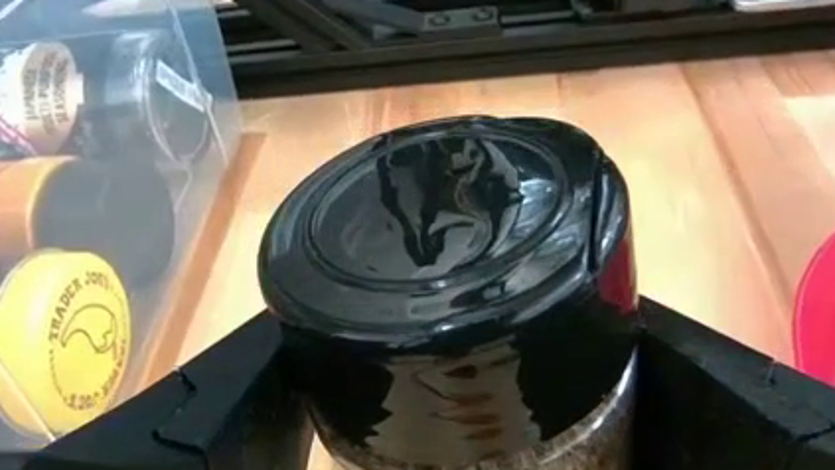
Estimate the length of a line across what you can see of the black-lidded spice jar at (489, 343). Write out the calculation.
Real size ≈ 4.1 cm
Edge pixels: (285, 343), (636, 343)
Size in pixels = 636 - 285 = 351 px
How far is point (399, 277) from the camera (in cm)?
7.0
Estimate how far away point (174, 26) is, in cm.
22.1
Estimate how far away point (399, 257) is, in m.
0.073
